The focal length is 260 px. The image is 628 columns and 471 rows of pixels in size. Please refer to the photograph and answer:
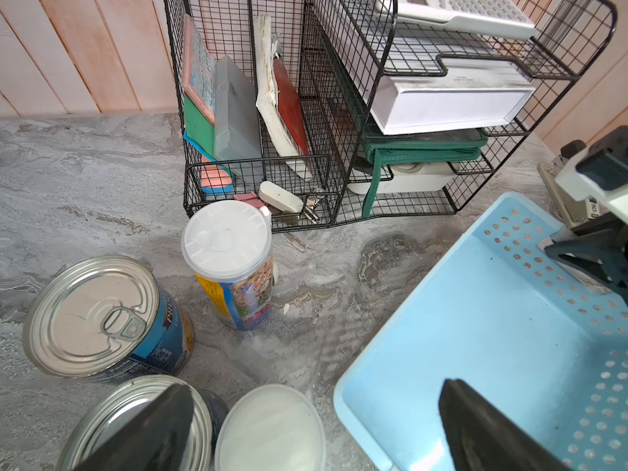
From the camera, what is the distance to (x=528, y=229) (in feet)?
0.983

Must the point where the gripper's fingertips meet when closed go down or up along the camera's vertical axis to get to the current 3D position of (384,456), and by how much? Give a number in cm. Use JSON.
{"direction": "down", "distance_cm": 9.7}

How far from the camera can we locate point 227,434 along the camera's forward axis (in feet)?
0.513

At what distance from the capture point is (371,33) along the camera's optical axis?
0.251 m

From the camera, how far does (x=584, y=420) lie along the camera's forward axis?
0.264 meters

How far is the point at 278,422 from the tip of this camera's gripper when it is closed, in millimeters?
87

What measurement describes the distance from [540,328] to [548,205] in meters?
0.250

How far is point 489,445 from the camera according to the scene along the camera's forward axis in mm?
62

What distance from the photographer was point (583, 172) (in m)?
0.203

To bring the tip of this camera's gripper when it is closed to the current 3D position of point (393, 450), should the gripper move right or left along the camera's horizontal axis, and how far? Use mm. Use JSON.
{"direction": "right", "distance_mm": 78}

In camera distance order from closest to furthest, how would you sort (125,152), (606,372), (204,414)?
1. (204,414)
2. (606,372)
3. (125,152)

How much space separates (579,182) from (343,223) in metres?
0.246

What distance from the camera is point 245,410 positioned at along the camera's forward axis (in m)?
0.162

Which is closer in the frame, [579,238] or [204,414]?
[204,414]

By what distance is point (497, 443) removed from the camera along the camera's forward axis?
0.195 ft

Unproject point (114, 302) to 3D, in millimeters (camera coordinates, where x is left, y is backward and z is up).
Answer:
(153, -202, -48)

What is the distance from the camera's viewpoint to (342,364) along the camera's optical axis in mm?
295

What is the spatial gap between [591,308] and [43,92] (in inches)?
32.71

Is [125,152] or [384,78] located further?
[125,152]

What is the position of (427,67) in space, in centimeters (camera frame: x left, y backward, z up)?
(-9.9, -23.2, 13.7)

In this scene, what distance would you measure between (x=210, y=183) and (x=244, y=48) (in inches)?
9.69

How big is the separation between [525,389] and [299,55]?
22.07 inches

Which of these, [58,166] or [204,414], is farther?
[58,166]

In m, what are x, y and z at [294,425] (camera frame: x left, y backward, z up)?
(0.012, -0.158, -0.108)

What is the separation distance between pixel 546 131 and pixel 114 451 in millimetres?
819

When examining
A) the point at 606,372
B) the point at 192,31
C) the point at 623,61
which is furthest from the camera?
the point at 623,61

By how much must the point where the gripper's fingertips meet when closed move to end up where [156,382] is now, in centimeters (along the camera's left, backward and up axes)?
(10.7, -8.4, -4.1)
